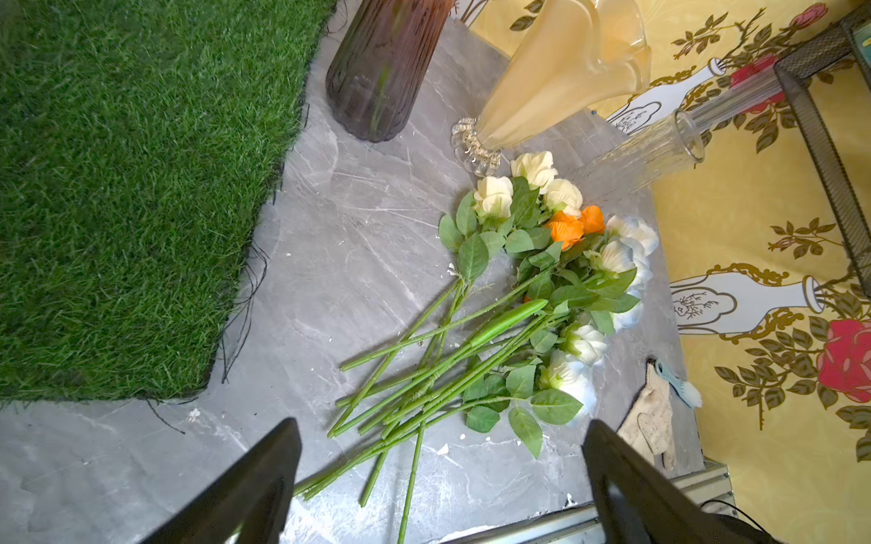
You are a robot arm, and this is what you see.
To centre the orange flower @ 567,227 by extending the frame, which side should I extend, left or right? Right.
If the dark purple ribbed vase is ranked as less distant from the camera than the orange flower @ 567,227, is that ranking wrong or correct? Correct.
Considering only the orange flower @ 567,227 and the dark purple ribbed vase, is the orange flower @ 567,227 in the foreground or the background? The background.
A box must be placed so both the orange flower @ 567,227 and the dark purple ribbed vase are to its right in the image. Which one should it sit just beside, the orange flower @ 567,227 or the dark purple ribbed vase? The dark purple ribbed vase.
